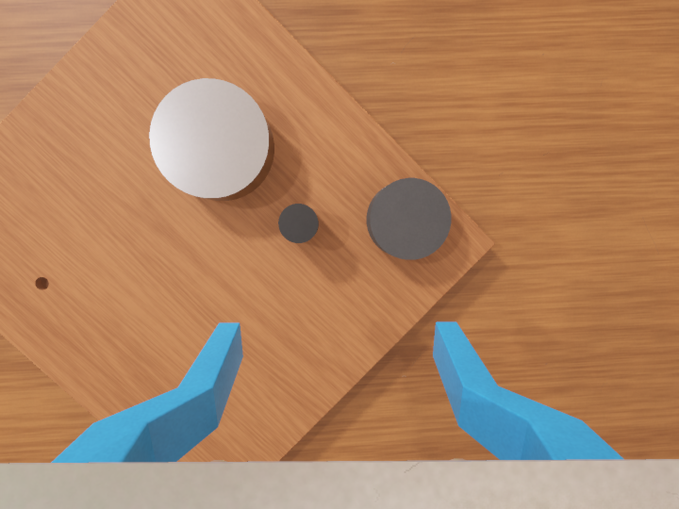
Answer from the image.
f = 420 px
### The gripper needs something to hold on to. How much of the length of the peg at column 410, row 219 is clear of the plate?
~17mm

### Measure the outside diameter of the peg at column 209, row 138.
~52mm

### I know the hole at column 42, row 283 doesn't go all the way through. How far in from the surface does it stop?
~5mm

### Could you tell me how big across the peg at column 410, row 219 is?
~38mm

